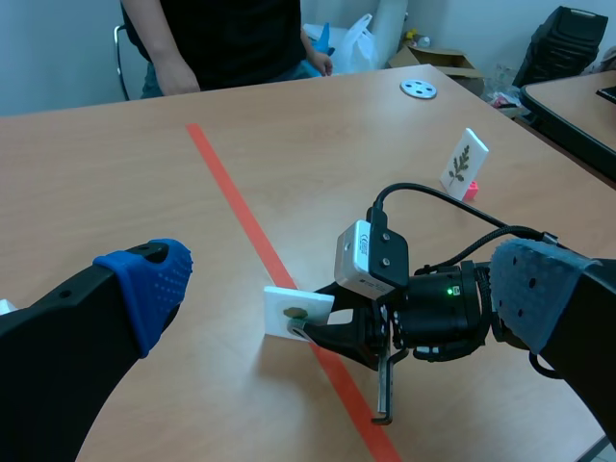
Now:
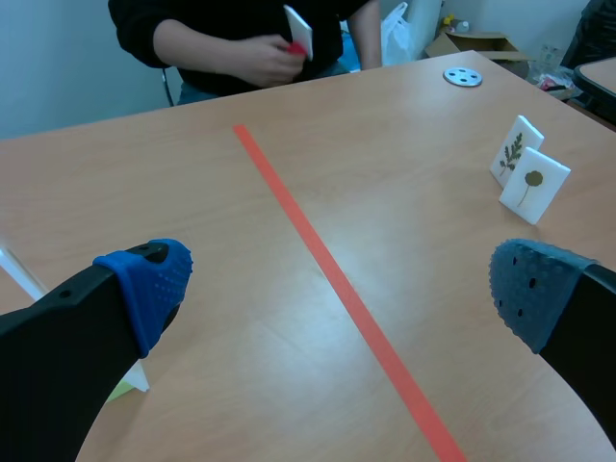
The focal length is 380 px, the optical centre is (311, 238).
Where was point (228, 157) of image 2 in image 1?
[179, 157]
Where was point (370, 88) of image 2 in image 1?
[328, 94]
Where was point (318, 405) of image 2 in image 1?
[258, 413]
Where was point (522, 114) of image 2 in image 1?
[469, 127]
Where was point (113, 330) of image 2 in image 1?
on the gripper
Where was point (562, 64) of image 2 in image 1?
[514, 83]
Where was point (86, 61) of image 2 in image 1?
[31, 47]
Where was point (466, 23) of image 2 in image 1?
[427, 39]
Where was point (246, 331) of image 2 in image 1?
[188, 337]
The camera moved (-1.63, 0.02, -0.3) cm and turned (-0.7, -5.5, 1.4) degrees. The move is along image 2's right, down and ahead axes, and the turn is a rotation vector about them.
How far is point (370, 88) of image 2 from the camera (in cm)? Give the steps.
Same point in image 1: (328, 94)
Lens distortion: small
Without the rotation = (328, 94) rotated by (0.7, 5.5, -1.4) degrees = (361, 87)
Shift in x = 361 - 370 = -9 px, too small to triangulate
Depth by eye ~ 66.0 cm
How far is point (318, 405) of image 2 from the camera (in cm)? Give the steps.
Same point in image 1: (258, 413)
Lens distortion: small
Without the rotation = (258, 413) rotated by (0.7, 5.5, -1.4) degrees = (299, 407)
Shift in x = 299 - 318 = -19 px
Pixels from centre = 299 - 311 = -12 px
Depth = (focal length * move right - pixels from centre * move ahead) / shift = (380 * (-1.63) - (-12) * (-0.3)) / (-19) = (-619.4 - 3.6) / (-19) = -623 / (-19) = 32.8 cm
